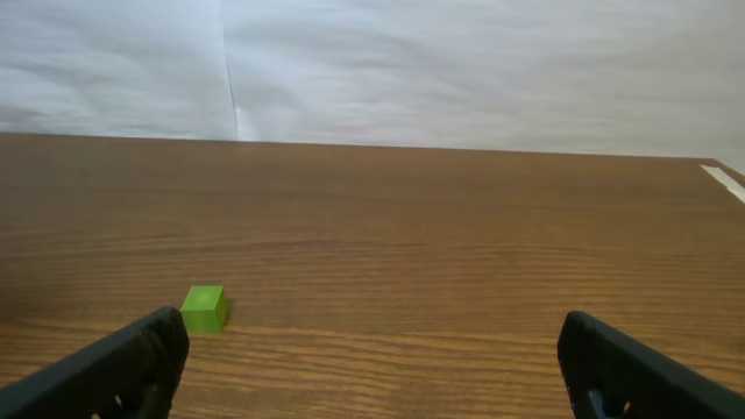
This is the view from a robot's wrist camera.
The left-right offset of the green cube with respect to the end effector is 5 inches to the left.
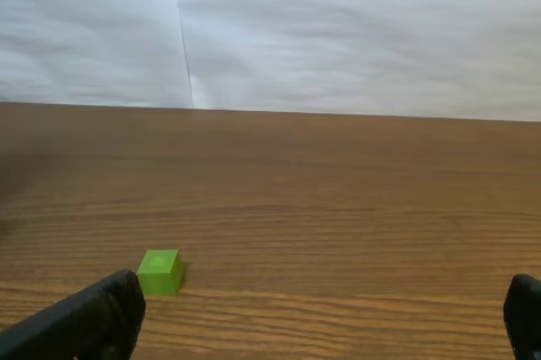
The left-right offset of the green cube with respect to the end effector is 5 inches to the left.
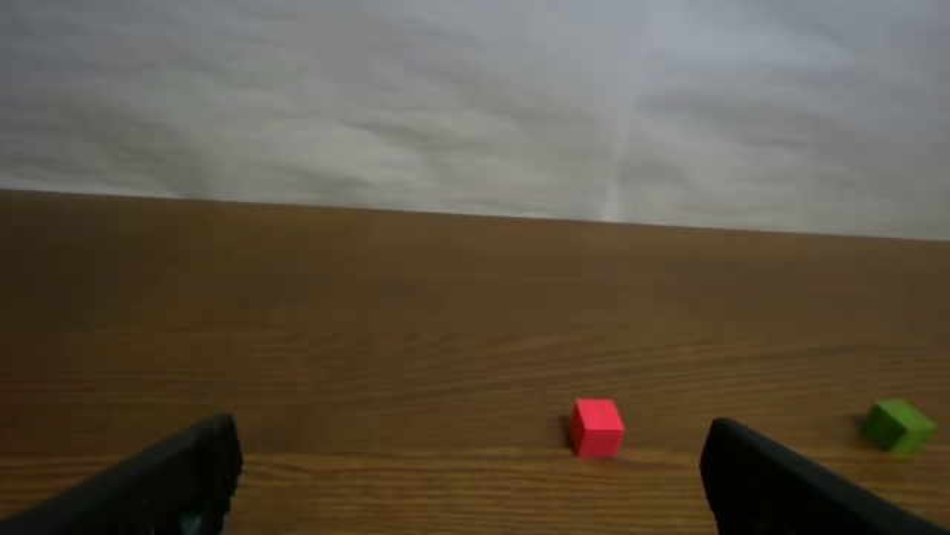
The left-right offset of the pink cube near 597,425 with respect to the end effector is 3 inches to the right.
